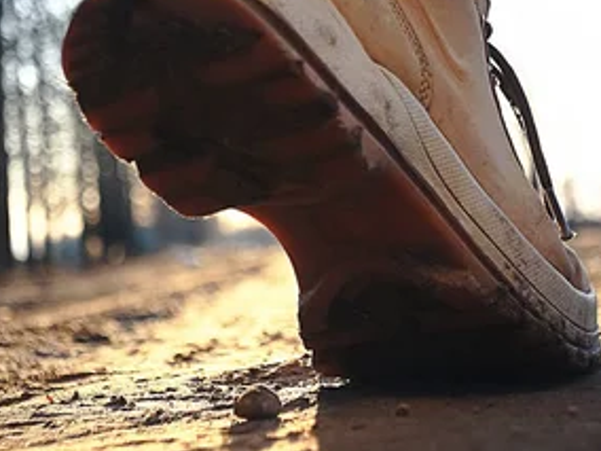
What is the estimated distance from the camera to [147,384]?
151 cm

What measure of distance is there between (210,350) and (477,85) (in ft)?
3.37

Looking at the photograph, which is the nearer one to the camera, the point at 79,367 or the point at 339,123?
the point at 339,123

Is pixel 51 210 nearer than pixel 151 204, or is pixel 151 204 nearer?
pixel 51 210

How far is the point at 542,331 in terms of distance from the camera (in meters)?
1.13

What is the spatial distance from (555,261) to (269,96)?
51cm

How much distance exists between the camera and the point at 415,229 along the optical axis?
3.39 ft

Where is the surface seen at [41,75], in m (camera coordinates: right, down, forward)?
(-4.26, -2.47, 15.26)

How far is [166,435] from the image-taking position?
99 cm

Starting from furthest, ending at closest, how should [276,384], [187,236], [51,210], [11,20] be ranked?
[187,236]
[51,210]
[11,20]
[276,384]

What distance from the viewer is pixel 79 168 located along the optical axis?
63.7ft

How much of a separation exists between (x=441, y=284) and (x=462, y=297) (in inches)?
1.2

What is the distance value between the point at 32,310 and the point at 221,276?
310 centimetres

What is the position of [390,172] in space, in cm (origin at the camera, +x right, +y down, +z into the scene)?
(10, -6, 100)

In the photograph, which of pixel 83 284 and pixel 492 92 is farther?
pixel 83 284

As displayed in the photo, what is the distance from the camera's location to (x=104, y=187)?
1803 cm

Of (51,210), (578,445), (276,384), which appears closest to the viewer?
(578,445)

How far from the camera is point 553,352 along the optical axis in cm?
115

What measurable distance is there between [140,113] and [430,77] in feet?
1.23

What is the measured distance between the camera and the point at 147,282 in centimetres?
774

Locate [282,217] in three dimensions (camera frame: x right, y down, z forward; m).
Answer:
(-0.02, -0.01, 1.09)

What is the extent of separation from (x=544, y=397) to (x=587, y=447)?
30 centimetres

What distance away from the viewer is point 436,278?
3.41 feet
